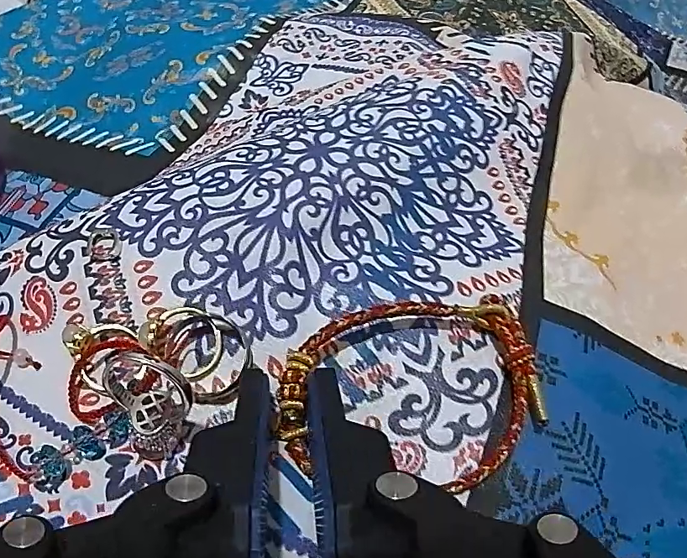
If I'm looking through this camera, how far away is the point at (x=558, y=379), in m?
0.128 m
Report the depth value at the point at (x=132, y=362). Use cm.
12.6 cm
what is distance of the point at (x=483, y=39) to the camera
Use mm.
221 mm
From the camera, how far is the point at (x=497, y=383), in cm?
12.7 cm
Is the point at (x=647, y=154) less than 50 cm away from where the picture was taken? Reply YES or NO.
YES
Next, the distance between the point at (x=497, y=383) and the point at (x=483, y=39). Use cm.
17.0 cm
